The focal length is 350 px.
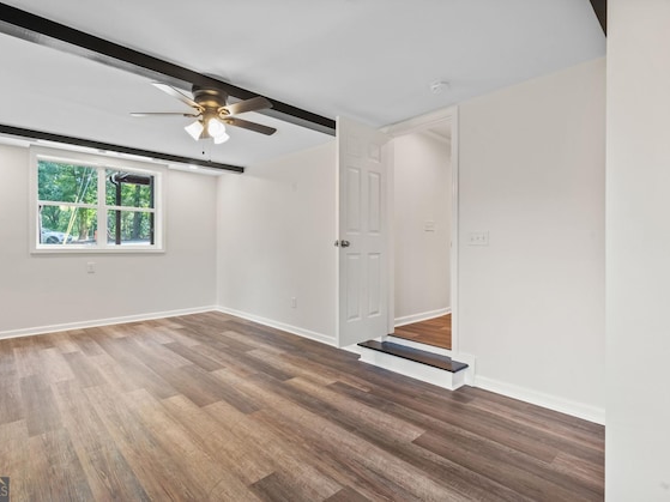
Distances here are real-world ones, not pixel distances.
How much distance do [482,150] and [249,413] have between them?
107 inches

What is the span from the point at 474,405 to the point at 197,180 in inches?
205

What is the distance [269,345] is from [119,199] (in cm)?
326

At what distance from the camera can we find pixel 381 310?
367cm

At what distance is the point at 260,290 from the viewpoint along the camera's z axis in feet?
17.2

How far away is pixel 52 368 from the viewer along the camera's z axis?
10.4 ft

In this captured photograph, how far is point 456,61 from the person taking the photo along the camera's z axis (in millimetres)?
2427

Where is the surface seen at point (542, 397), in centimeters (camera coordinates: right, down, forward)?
(150, 107, 265)

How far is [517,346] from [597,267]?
2.63ft

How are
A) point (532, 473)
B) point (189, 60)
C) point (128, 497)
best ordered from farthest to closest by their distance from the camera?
1. point (189, 60)
2. point (532, 473)
3. point (128, 497)

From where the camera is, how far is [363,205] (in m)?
3.39

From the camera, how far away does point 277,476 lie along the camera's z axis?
1.78m

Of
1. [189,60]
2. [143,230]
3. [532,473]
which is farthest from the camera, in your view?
[143,230]

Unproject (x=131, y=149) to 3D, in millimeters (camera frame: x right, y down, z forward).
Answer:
(-2687, -1338, 4496)

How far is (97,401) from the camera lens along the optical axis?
8.30ft

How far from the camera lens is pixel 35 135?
12.2 feet

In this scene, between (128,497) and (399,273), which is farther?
(399,273)

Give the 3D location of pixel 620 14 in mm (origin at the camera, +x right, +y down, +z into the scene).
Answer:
(1037, -862, 1342)

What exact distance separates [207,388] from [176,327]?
90.5 inches

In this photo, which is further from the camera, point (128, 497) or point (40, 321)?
point (40, 321)

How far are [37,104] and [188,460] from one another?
128 inches

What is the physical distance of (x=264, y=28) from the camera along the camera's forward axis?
199 centimetres
